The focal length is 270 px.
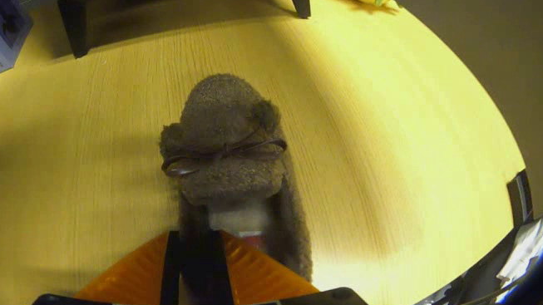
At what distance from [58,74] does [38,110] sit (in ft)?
0.21

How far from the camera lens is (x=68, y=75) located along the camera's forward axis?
25.3cm

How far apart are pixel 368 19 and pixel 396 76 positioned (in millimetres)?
135

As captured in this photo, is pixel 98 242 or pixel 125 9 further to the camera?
pixel 125 9

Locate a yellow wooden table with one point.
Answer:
[28,169]

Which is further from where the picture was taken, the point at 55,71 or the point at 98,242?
the point at 55,71

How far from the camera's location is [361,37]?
1.135ft

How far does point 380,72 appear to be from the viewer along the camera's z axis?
0.32 meters

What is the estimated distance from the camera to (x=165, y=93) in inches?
10.26

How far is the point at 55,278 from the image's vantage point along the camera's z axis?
6.45 inches

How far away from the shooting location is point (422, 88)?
1.055 ft

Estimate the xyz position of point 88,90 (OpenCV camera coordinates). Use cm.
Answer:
(-20.3, -7.9, 24.8)

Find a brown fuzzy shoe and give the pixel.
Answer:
[227, 161]

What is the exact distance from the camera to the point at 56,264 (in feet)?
0.56

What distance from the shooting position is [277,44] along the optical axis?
31.3cm

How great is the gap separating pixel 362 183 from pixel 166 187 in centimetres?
18.0

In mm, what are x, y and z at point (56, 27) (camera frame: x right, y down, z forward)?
(-330, -230, 289)

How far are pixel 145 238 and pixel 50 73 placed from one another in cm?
27.3
